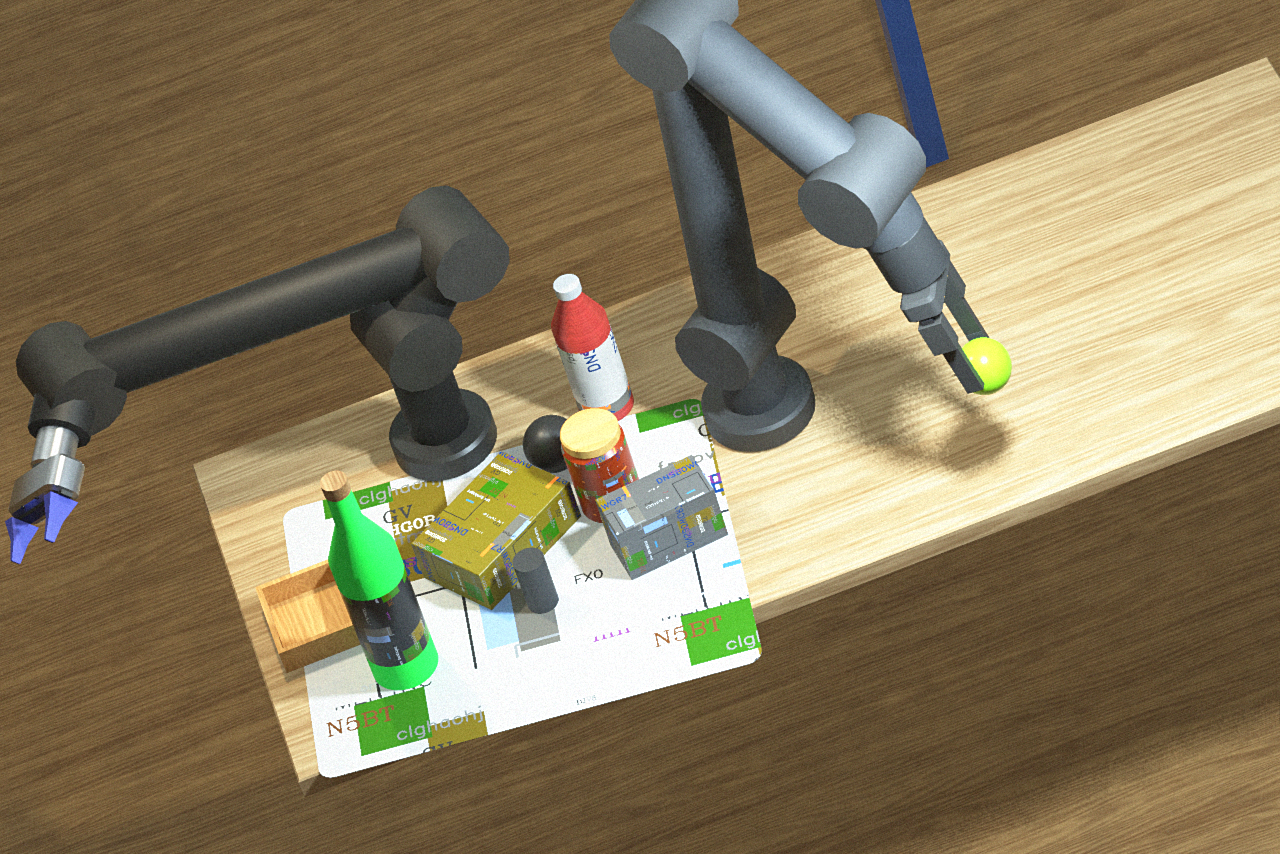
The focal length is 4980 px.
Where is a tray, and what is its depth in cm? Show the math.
Pixel: (307, 616)
Edge pixels: (270, 630), (343, 602)
Size in pixels = √((343 − 270)² + (630 − 602)²) = 78 px
Real size ≈ 8.8 cm
Depth = focal length × real size / size in pixels = 4980 × 8.8 / 78 = 561.8 cm
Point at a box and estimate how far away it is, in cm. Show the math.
Pixel: (662, 517)
Edge pixels: (609, 542), (714, 492)
Size in pixels = √((714 − 609)² + (542 − 492)²) = 116 px
Real size ≈ 12.8 cm
Depth = focal length × real size / size in pixels = 4980 × 12.8 / 116 = 549.5 cm
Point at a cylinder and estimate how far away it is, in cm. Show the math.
Pixel: (535, 580)
Edge pixels: (524, 549), (546, 612)
Size in pixels = √((546 − 524)² + (612 − 549)²) = 67 px
Real size ≈ 7.8 cm
Depth = focal length × real size / size in pixels = 4980 × 7.8 / 67 = 579.8 cm
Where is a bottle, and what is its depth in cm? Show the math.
Pixel: (377, 592)
Edge pixels: (340, 592), (404, 566)
Size in pixels = √((404 − 340)² + (592 − 566)²) = 69 px
Real size ≈ 7.5 cm
Depth = focal length × real size / size in pixels = 4980 × 7.5 / 69 = 541.3 cm
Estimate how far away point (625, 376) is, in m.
5.717
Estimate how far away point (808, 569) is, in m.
5.501
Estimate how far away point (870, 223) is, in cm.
519.1
